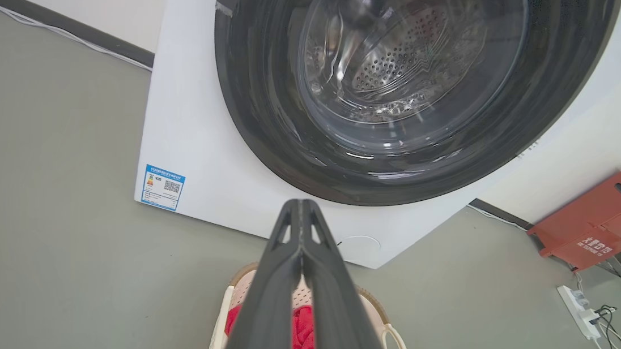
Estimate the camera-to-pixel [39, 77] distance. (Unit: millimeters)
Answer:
685mm.
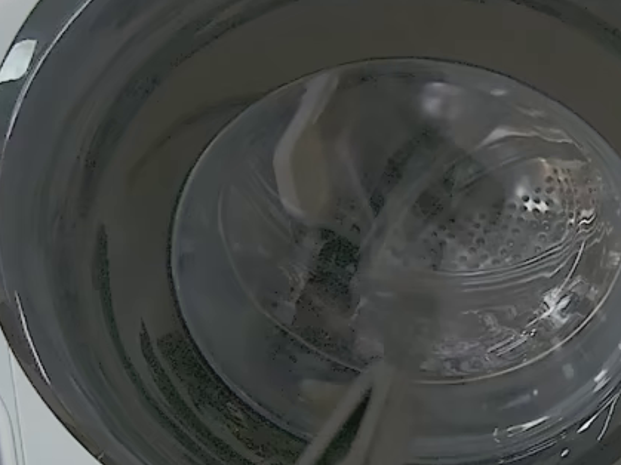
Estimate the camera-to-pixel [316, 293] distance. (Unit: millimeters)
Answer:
525mm.
